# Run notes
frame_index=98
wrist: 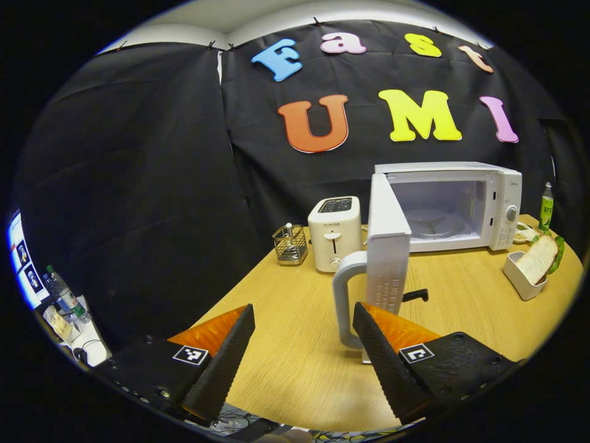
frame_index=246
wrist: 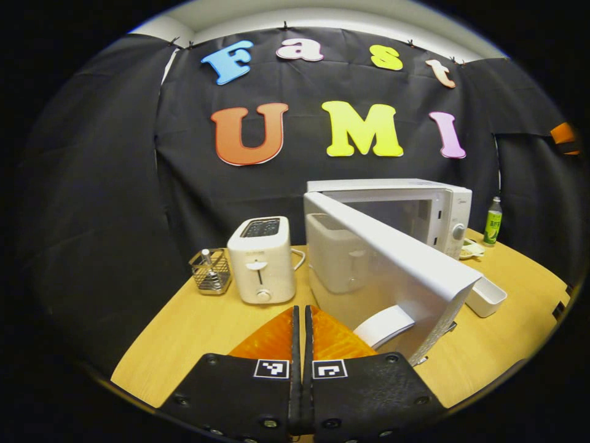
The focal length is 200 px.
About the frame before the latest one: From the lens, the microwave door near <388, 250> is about 0.117 meters away.
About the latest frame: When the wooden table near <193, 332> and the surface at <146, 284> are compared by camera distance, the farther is the surface at <146, 284>.
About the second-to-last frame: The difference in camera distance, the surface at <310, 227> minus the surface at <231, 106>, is -0.356 meters.
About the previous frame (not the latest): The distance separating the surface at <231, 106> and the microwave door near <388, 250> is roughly 1.038 meters.
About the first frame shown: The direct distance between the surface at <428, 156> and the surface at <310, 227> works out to 0.643 meters.
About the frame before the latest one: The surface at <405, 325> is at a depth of 0.094 meters.
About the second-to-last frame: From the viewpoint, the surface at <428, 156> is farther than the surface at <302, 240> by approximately 0.105 meters.
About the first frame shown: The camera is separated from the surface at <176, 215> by 0.671 meters.
